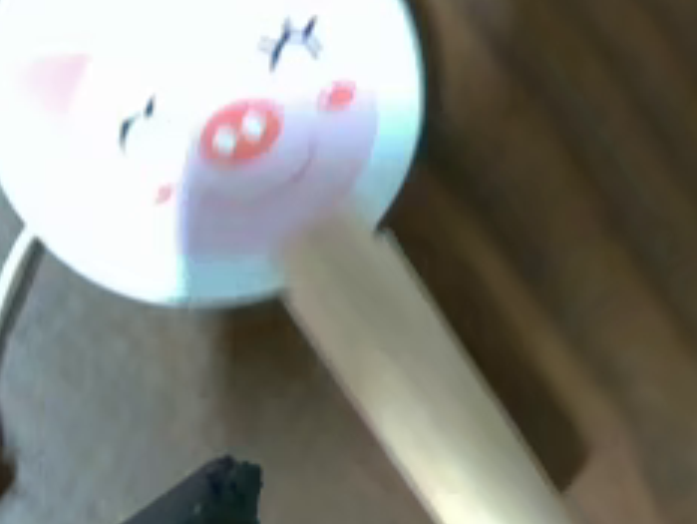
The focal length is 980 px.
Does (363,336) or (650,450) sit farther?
(650,450)

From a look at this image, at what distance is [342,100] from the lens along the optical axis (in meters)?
0.12

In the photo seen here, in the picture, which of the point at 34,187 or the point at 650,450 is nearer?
the point at 34,187

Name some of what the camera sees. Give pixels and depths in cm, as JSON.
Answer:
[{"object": "pig-faced rattle drum", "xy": [204, 82], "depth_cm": 11.9}]

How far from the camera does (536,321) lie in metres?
0.14

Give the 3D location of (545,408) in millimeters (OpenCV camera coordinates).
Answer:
(29, 22, 143)

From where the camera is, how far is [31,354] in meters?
0.13

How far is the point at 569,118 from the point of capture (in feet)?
0.44

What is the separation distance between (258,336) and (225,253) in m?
0.02

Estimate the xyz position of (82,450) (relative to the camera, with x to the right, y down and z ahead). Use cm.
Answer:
(-3.3, 2.4, 13.5)

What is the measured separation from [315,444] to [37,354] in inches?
1.47

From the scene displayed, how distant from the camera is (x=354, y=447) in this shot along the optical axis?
0.14 metres

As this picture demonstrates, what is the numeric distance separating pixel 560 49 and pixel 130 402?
2.93 inches

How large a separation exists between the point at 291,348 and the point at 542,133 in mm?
46

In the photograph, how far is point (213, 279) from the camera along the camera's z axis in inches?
4.91

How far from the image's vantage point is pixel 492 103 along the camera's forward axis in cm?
13.3

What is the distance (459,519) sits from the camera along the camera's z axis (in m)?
0.13

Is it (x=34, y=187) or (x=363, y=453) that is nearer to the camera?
(x=34, y=187)
